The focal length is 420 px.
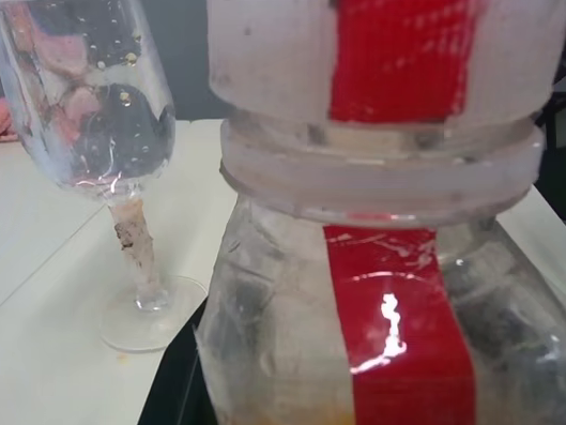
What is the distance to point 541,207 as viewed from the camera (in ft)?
1.242

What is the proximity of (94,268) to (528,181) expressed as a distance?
316 millimetres

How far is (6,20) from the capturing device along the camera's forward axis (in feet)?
0.549

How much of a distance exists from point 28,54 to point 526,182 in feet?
0.605

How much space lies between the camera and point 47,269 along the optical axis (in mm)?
323

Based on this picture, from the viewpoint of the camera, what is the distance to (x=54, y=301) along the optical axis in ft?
0.950

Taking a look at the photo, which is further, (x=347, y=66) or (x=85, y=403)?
(x=85, y=403)

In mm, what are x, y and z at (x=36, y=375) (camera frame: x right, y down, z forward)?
(-135, 89, 233)

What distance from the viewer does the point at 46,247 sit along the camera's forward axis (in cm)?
34.8

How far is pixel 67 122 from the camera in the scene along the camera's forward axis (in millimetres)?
185

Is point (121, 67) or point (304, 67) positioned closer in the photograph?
point (304, 67)

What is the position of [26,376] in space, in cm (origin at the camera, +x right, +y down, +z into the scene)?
(-14.0, 9.0, 23.3)

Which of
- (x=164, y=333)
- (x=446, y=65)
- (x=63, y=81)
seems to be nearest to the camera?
(x=446, y=65)

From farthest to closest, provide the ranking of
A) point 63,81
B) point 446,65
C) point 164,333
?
point 164,333
point 63,81
point 446,65

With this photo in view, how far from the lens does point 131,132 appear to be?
19.8 centimetres

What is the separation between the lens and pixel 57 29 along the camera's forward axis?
17.0cm

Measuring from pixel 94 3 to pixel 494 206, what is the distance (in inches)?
6.77

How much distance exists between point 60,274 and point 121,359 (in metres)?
0.110

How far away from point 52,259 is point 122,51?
0.703ft

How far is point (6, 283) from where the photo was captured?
1.017ft

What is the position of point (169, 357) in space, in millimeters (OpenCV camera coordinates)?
(-18, 23, 67)

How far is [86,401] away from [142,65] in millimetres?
168

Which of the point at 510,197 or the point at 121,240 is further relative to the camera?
the point at 121,240
